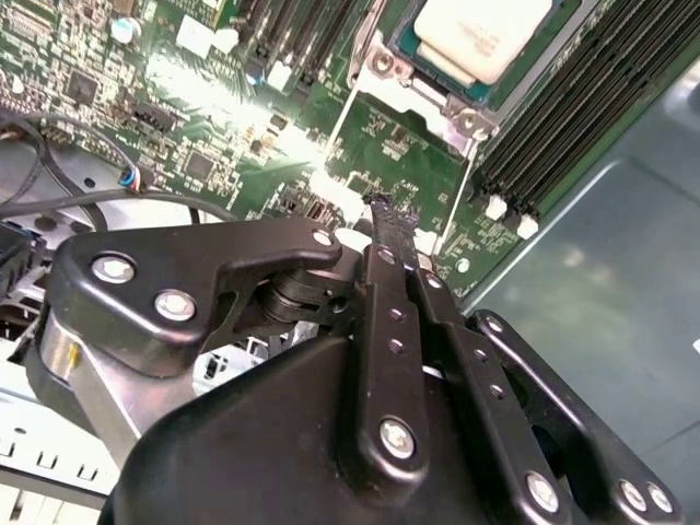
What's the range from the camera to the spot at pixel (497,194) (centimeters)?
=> Estimated at 20.7 centimeters.
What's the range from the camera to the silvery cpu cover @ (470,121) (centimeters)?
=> Estimated at 19.3 centimeters.
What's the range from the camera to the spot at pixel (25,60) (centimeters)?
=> Estimated at 18.4 centimeters.
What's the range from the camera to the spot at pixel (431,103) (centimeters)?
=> Estimated at 18.8 centimeters.
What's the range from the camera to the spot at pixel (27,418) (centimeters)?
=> Estimated at 18.8 centimeters.
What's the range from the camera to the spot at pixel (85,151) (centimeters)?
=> Estimated at 20.7 centimeters.
